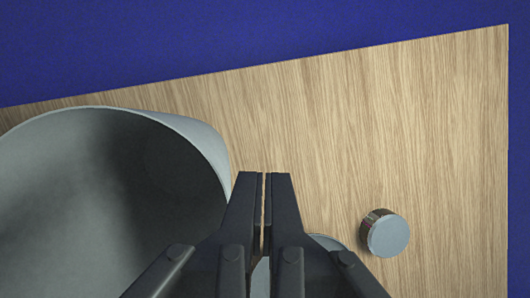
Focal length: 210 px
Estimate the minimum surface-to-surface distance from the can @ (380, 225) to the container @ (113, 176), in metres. Around 0.269 metres
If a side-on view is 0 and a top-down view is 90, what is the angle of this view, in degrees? Around 78°
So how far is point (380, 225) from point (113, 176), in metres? Around 0.409 metres
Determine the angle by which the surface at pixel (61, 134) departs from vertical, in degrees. Around 0°
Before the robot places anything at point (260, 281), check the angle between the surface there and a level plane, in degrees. Around 23°
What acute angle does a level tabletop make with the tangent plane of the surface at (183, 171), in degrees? Around 0°
